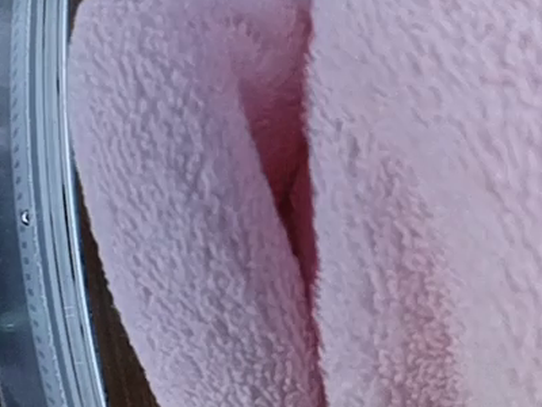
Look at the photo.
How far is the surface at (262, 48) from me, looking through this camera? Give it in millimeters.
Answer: I'd say 67 mm.
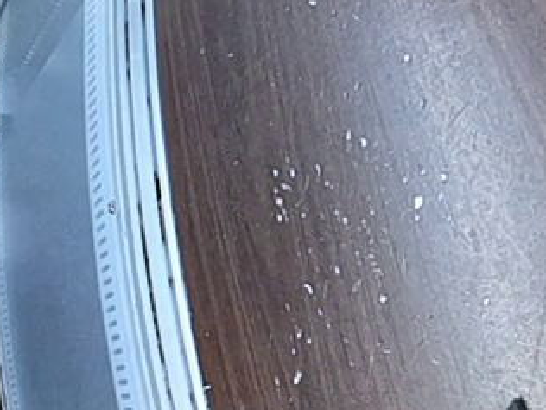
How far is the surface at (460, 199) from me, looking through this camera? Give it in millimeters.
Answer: I'd say 215 mm.
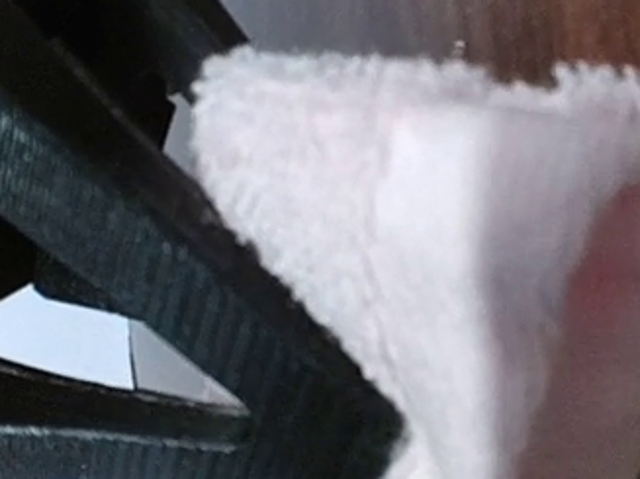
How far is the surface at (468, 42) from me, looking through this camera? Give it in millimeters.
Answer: I'd say 108 mm.
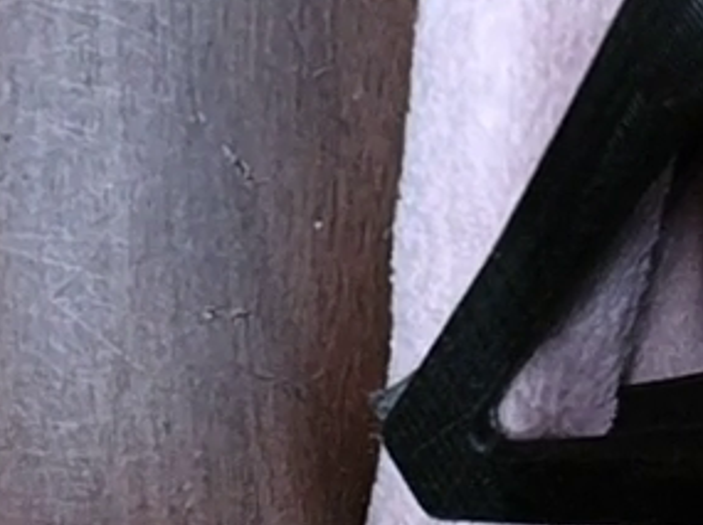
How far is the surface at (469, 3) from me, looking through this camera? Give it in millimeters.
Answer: I'd say 99 mm.
